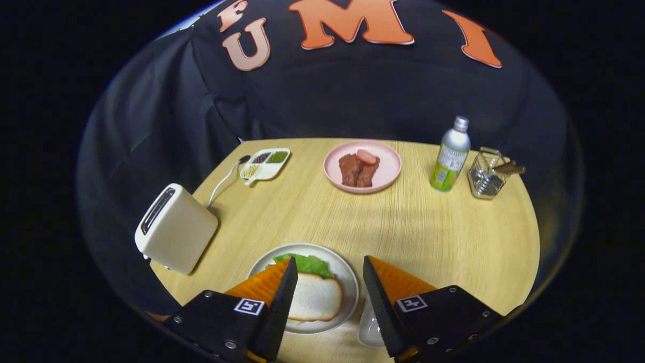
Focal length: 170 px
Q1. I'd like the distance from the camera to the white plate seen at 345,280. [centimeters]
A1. 23.6

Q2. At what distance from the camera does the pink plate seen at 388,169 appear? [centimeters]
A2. 41.2

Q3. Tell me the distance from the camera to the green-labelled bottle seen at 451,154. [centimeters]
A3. 25.1

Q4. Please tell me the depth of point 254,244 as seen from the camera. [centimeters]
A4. 33.7

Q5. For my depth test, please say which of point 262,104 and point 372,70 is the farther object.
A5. point 262,104

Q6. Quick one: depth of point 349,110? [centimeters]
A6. 58.4

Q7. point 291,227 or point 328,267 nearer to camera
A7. point 328,267

